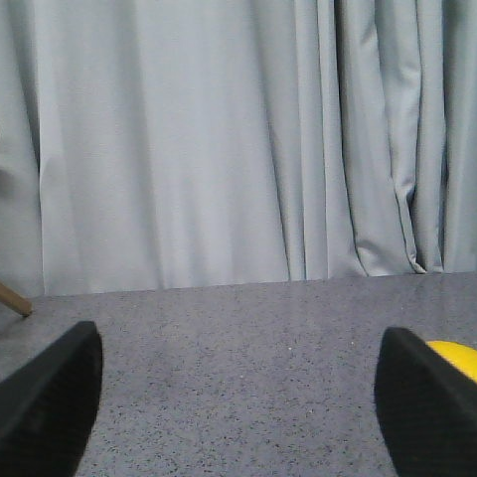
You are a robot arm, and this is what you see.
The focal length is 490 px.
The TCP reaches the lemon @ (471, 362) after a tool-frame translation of 6.8 inches to the right, 6.2 inches down and 8.2 inches forward.
